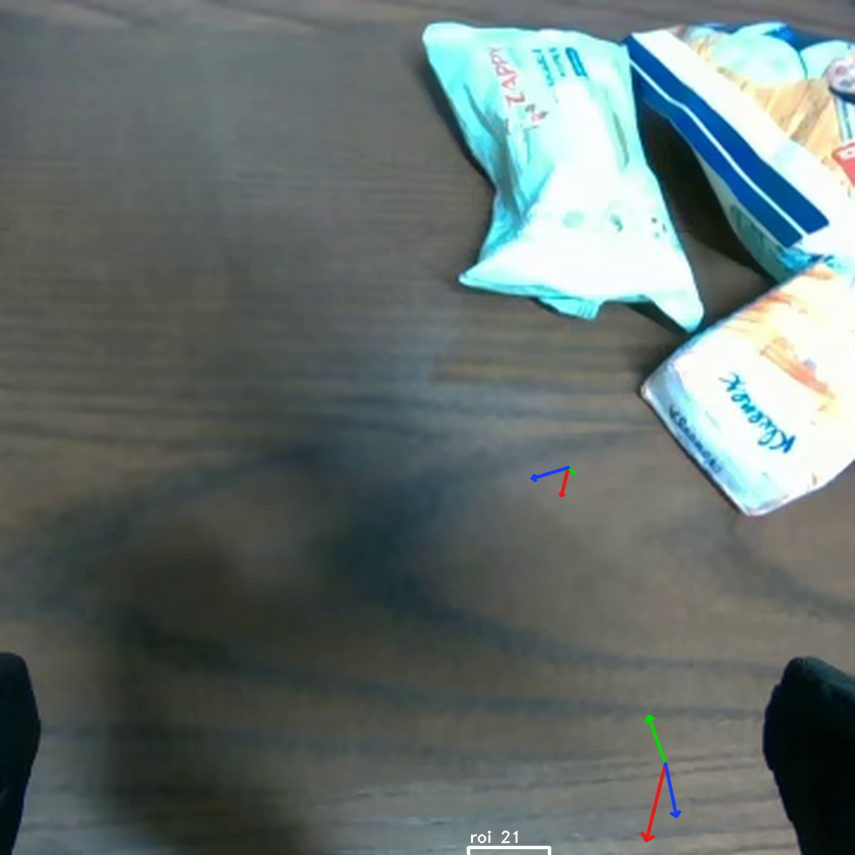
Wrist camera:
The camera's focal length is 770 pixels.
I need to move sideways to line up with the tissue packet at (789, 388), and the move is 4.8 inches to the right.
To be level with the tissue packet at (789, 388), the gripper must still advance 5.8 inches.
